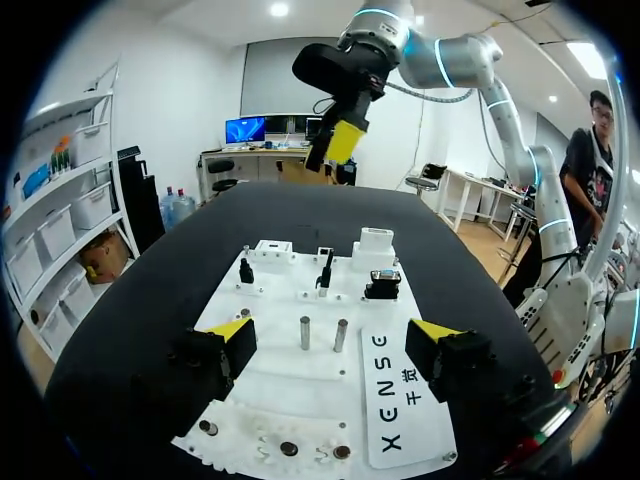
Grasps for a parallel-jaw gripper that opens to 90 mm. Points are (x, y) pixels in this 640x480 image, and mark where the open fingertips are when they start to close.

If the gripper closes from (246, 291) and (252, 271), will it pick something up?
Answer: Yes

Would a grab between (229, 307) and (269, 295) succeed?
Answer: No

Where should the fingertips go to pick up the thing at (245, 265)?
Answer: [[245, 292], [256, 271]]

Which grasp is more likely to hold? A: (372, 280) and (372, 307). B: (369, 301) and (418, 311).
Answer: A

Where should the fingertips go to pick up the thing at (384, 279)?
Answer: [[345, 291], [412, 295]]

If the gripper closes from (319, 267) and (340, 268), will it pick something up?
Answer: Yes

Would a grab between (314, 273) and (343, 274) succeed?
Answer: Yes

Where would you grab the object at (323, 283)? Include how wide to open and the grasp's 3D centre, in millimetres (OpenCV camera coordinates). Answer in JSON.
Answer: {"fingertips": [[309, 284], [337, 285]], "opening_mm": 35, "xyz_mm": [-8, 49, 253]}

